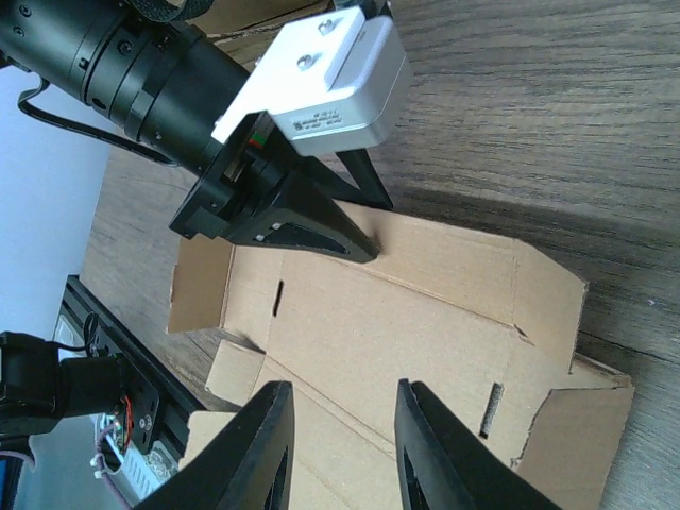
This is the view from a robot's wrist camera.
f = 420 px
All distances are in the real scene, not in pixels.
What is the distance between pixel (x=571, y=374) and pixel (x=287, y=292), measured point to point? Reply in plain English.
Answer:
The distance separating pixel (x=571, y=374) and pixel (x=287, y=292) is roughly 19.4 centimetres.
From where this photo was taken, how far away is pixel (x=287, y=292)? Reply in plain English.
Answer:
In camera coordinates, pixel (x=287, y=292) has a depth of 31.2 centimetres.
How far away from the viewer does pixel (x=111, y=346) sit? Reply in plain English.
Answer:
The distance from the camera to pixel (x=111, y=346) is 50.6 centimetres.
